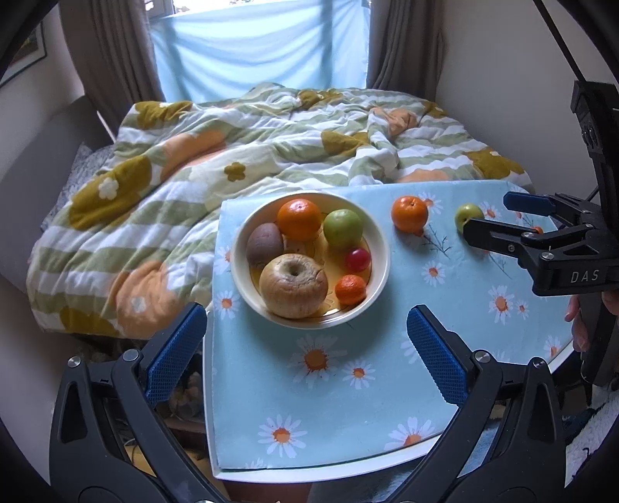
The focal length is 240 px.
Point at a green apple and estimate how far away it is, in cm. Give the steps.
Location: (342, 226)
Edges: (323, 229), (363, 229)
Apparent size = 363 - 323 = 40 px
Real size: about 5.2 cm
Depth = focal length * real size / apparent size = 240 * 5.2 / 40 = 31.2 cm
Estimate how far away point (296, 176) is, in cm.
68.4
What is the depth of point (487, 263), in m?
0.31
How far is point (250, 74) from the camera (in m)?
1.18
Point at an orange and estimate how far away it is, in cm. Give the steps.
Location: (300, 217)
Edges: (278, 212), (320, 226)
Apparent size = sqrt((320 - 278)^2 + (226 - 212)^2) = 44 px
Real size: about 5.8 cm
Depth = focal length * real size / apparent size = 240 * 5.8 / 44 = 31.6 cm
